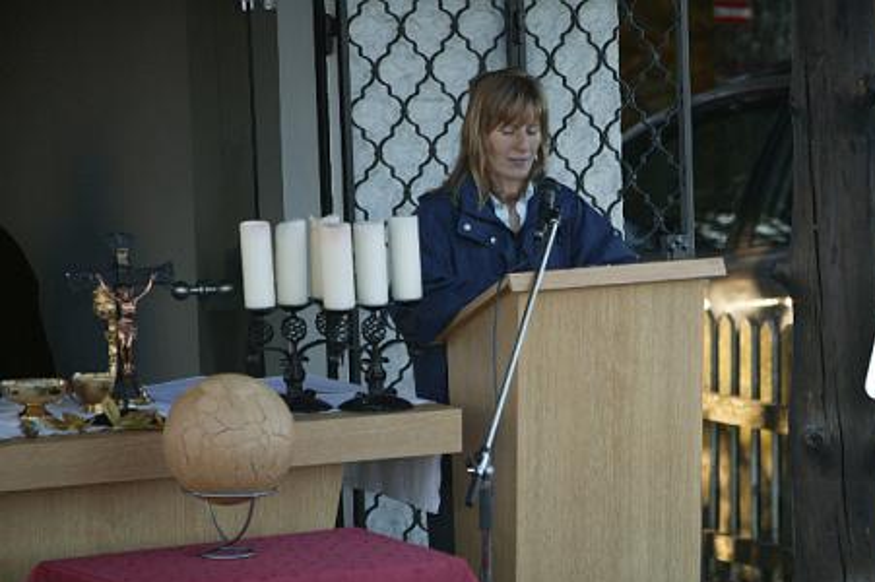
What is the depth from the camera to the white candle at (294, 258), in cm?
1226.6
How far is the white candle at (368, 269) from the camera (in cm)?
1228.1
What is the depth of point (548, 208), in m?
12.23
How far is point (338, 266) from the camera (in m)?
12.21
